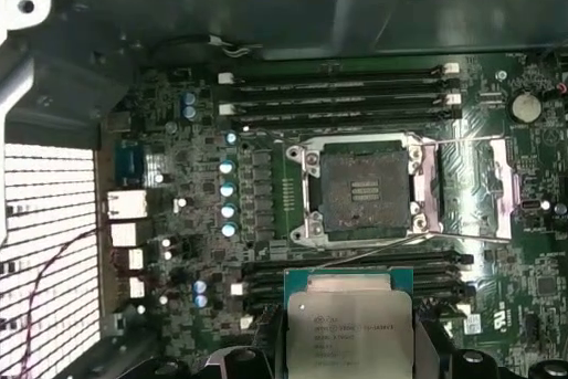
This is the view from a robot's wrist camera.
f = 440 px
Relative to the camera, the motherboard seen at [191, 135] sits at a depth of 29.7 centimeters.
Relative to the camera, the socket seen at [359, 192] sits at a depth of 29.6 centimeters.
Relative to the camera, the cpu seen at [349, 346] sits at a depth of 14.9 centimeters.
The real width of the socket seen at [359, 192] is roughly 8.8 centimeters.
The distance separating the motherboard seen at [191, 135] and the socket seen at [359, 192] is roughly 12.0 centimeters.
